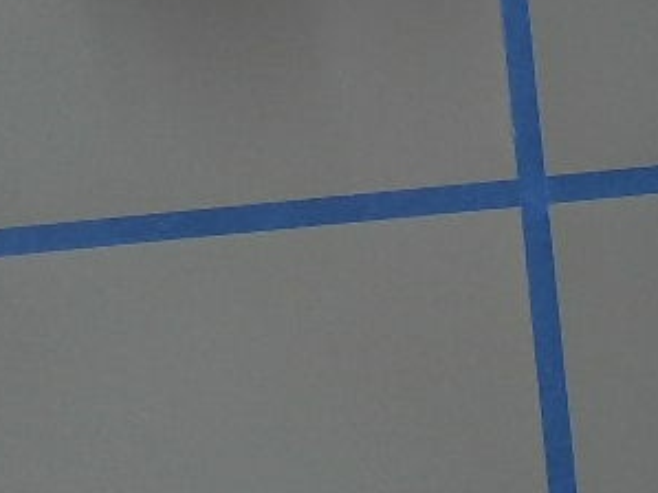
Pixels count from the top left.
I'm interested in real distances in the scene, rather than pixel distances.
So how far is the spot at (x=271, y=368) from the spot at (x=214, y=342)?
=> 23 millimetres
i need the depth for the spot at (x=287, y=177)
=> 369 millimetres
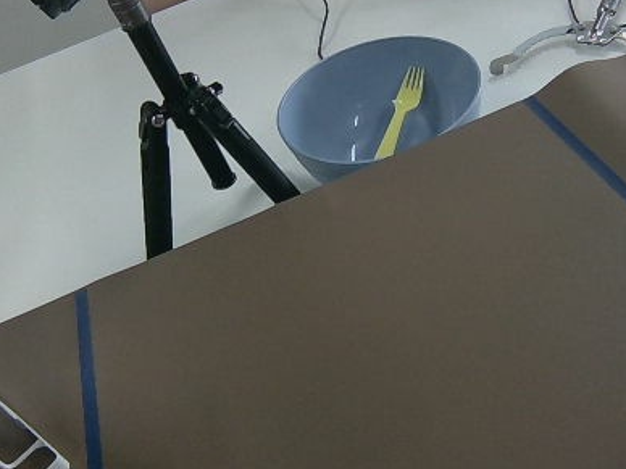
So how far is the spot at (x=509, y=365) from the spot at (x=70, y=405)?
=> 283 millimetres
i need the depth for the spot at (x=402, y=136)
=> 682 millimetres
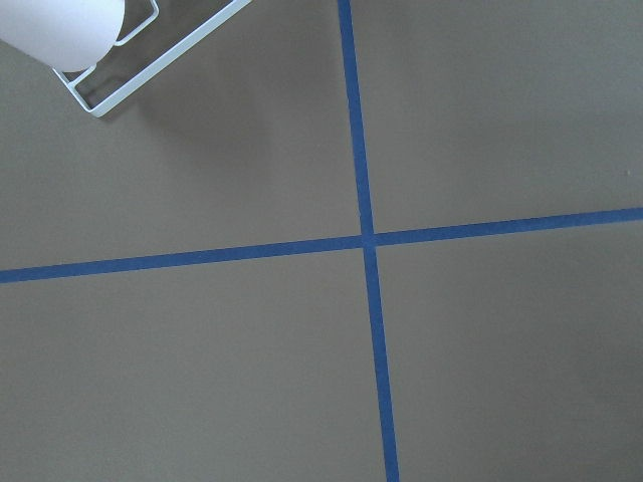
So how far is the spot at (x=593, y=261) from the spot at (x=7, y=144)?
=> 473 millimetres
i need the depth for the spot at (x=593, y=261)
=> 362 millimetres
